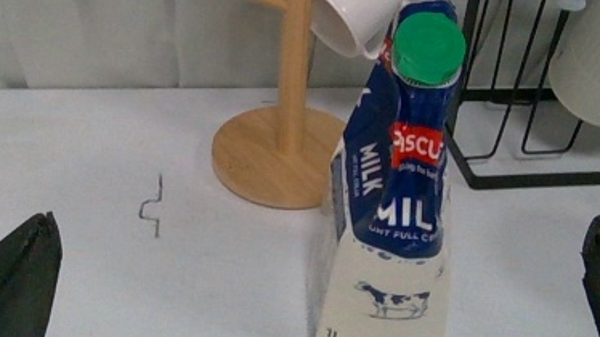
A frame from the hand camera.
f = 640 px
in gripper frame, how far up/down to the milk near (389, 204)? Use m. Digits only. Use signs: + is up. -0.118
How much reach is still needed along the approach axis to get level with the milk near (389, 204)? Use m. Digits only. 0.141
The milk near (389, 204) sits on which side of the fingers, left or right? right
